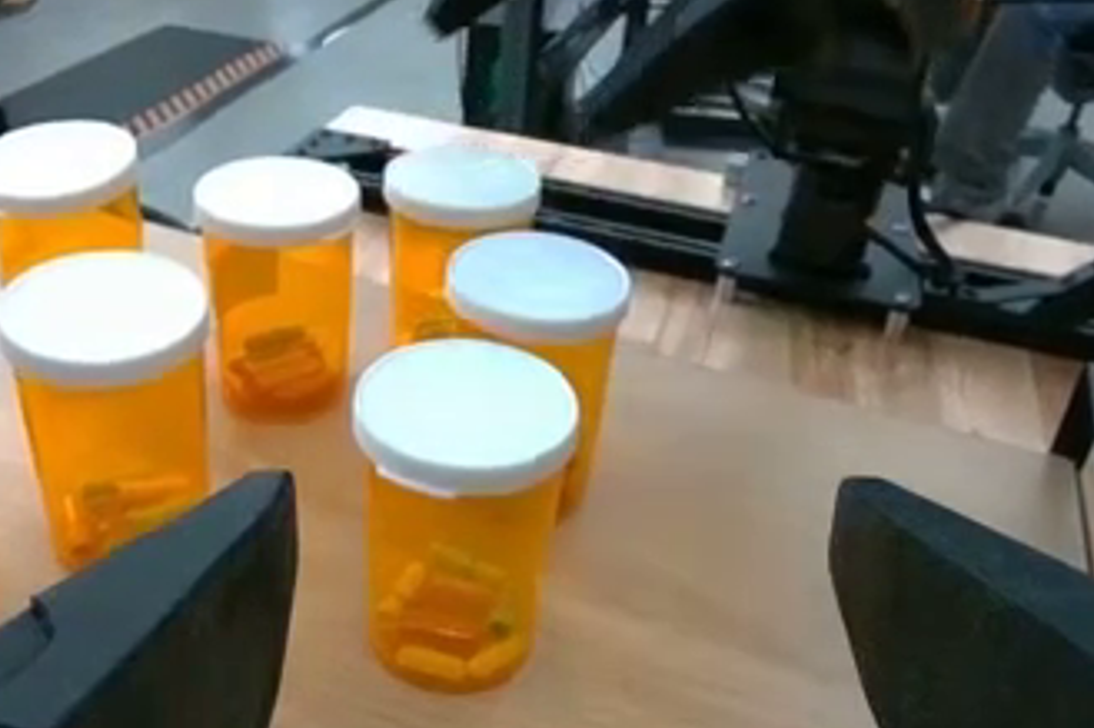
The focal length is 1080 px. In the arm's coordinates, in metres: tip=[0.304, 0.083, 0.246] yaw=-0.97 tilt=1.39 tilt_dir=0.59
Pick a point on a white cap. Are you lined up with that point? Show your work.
White cap: pixel (463, 410)
Where the gripper would land if lowered vertically: below the picture
Error right in the picture ≈ -0.013 m
Error up in the picture ≈ 0.091 m
Picture right, in the arm's axes = (cos(yaw), sin(yaw)) = (cos(-0.97), sin(-0.97)) = (0.565, -0.825)
Picture up, in the arm's axes = (-sin(yaw), cos(yaw)) = (0.825, 0.565)
Move = error right × picture right + error up × picture up = -0.013 × (0.565, -0.825) + 0.091 × (0.825, 0.565) = (0.068, 0.062) m
New position = tip + move = (0.304, 0.083) + (0.068, 0.062) = (0.372, 0.145) m
Length of the move = √(0.068² + 0.062²) = 0.092 m
Lined up (within 0.02 m)? 0.092 ≥ 0.02, so no
